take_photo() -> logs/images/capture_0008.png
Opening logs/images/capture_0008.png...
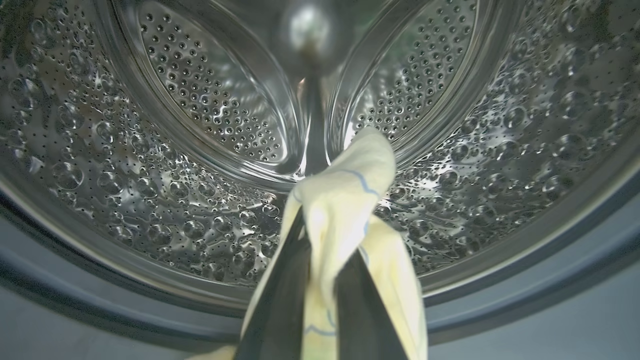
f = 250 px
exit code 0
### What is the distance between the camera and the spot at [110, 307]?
I'd say 13 centimeters.

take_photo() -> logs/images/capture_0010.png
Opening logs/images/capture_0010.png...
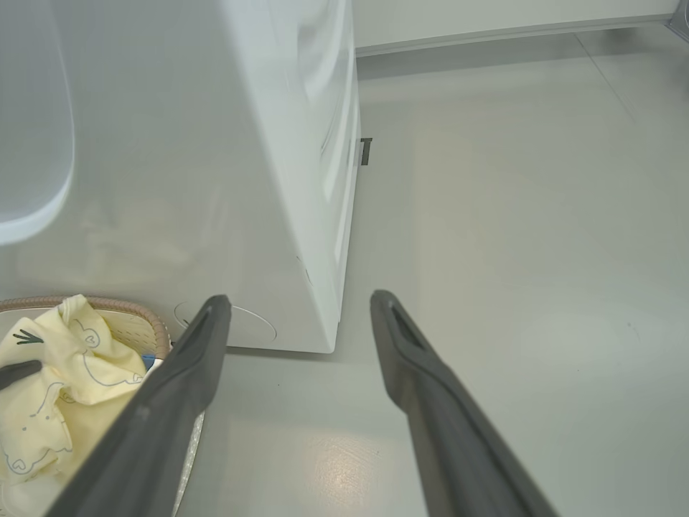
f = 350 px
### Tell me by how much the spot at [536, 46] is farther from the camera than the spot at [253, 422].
It's 38 centimeters farther away.

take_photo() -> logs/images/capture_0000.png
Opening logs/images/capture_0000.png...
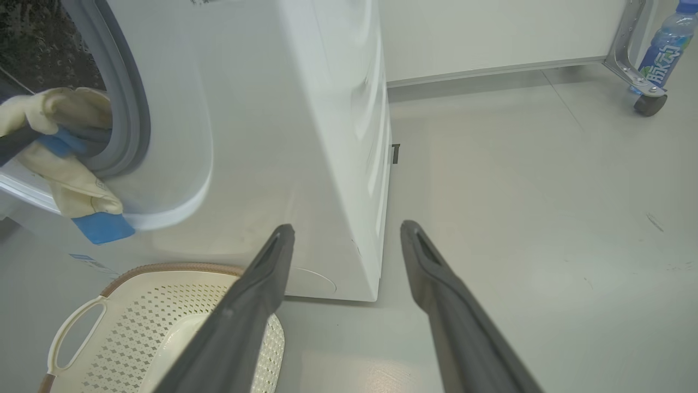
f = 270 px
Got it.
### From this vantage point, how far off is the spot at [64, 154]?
The depth is 28 centimeters.

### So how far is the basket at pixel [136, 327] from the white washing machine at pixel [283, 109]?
Approximately 51 centimeters.

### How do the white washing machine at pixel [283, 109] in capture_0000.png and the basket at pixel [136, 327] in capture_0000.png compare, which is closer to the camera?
That's the white washing machine.

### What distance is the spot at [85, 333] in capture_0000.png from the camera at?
Roughly 39 centimeters.

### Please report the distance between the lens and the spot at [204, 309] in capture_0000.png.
That's 49 centimeters.

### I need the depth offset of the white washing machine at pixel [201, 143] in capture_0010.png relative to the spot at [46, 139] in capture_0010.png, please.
Approximately -3 centimeters.

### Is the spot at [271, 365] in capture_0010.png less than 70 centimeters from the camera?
Yes.

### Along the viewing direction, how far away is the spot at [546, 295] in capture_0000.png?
That's 39 centimeters.

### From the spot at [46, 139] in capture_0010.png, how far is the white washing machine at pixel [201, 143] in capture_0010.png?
Close to 12 centimeters.

